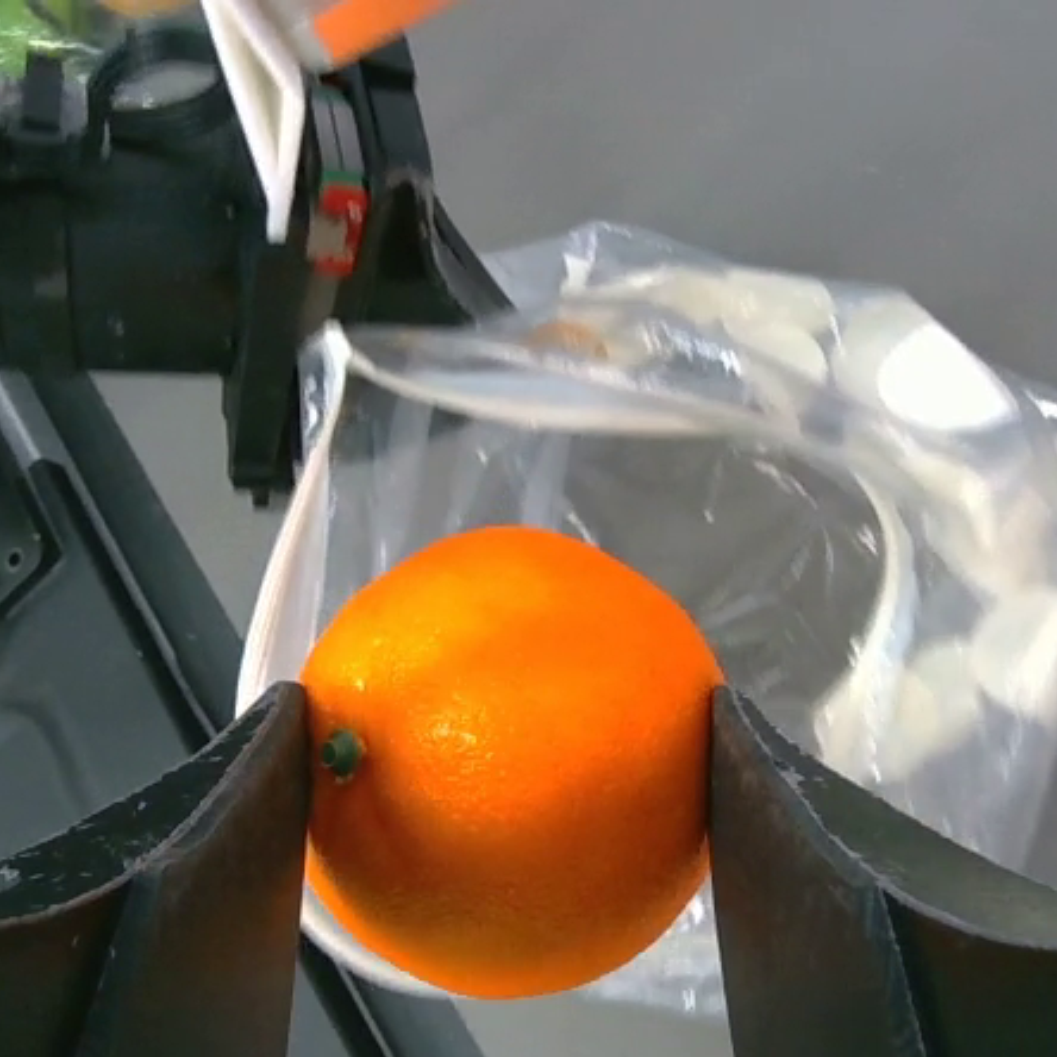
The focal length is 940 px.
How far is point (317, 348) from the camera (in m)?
0.201
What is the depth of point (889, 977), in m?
0.067
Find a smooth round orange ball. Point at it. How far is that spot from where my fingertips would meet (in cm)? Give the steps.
Where the fingertips would meet: pixel (519, 706), depth ≈ 14.9 cm
Smooth round orange ball: pixel (508, 846), depth ≈ 12.2 cm
Ahead = object depth - fingertip depth = 12.2 - 14.9 = -2.7 cm
Right of the fingertips ≈ -0.1 cm
Down from the fingertips ≈ 1.5 cm
Total distance = √(ahead² + right² + down²) = √((-2.7)² + (-0.1)² + 1.5²) = 3.1 cm
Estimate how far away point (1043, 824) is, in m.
0.251
